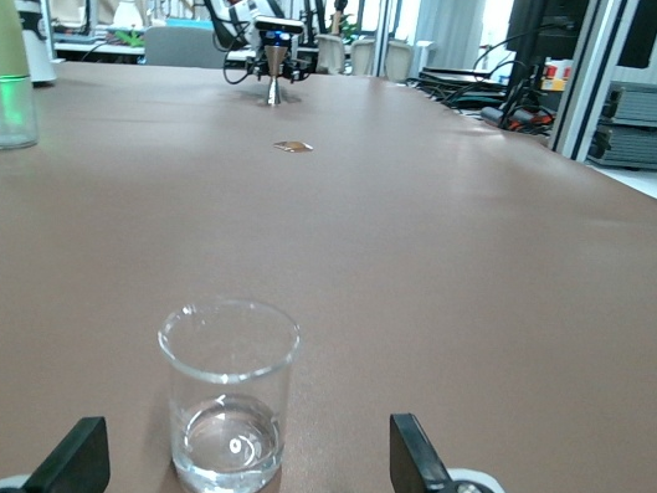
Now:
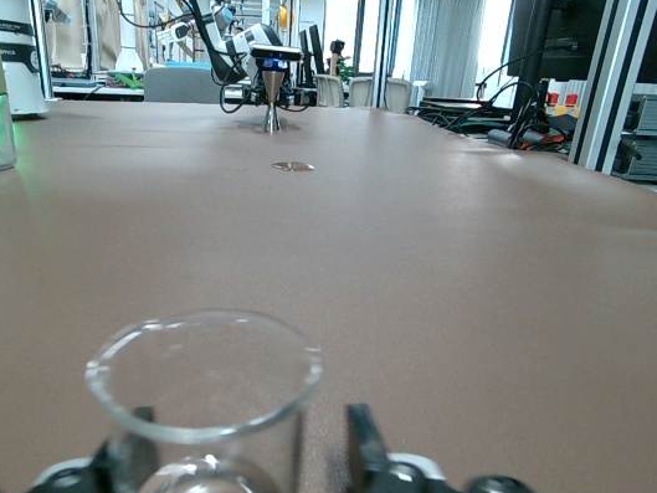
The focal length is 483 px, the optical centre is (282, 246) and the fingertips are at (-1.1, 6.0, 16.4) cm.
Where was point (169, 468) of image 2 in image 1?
[204, 399]
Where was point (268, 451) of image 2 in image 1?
[271, 394]
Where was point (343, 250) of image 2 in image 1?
[336, 234]
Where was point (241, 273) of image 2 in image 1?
[248, 254]
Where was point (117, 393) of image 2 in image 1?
[172, 351]
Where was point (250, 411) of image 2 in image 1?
[256, 365]
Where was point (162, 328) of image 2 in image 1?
[197, 311]
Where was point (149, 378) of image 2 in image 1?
[189, 342]
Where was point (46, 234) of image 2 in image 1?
[79, 214]
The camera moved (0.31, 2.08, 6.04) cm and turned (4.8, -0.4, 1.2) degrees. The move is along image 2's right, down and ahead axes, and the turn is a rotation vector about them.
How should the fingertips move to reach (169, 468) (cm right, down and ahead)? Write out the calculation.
Same point in image 1: (204, 399)
Lens distortion: small
Corrected for the turn = (204, 399) rotated by (-4.8, 0.4, -1.2) degrees = (209, 446)
Disparity in x = 209 - 169 = 40 px
Pixels from centre = 209 - 282 = -73 px
Depth = (focal length * move right - pixels from centre * move ahead) / disparity = (483 * 0.31 - (-73) * 6.04) / 40 = (149.73 - (-440.92)) / 40 = 590.65 / 40 = 14.8 cm
Right of the camera = (x - centre x) * depth / focal length = (169 - 282) * 14.8 / 483 = -3.5 cm
Down from the camera = (y - centre y) * depth / focal length = (468 - 246) * 14.8 / 483 = 6.8 cm
From the fingertips = (right, down, depth) - fingertips = (-3.5, 6.8, 14.8) - (-1.1, 6.0, 16.4) = (-2.4, 0.8, -1.6) cm
If I closed now, would that point be between the fingertips? maybe
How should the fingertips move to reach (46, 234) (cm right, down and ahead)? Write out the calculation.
Same point in image 1: (79, 214)
Lens distortion: small
Corrected for the turn = (79, 214) rotated by (-4.8, 0.4, -1.2) degrees = (83, 259)
Disparity in x = 83 - 46 = 37 px
Pixels from centre = 83 - 282 = -199 px
Depth = (focal length * move right - pixels from centre * move ahead) / disparity = (483 * 0.31 - (-199) * 6.04) / 37 = (149.73 - (-1201.96)) / 37 = 1351.69 / 37 = 36.5 cm
Right of the camera ≈ -18.0 cm
Down from the camera ≈ -1.0 cm
From the fingertips = (right, down, depth) - fingertips = (-18.0, -1.0, 36.5) - (-1.1, 6.0, 16.4) = (-16.9, -7.0, 20.1) cm
If I closed now, would that point be between the fingertips? no
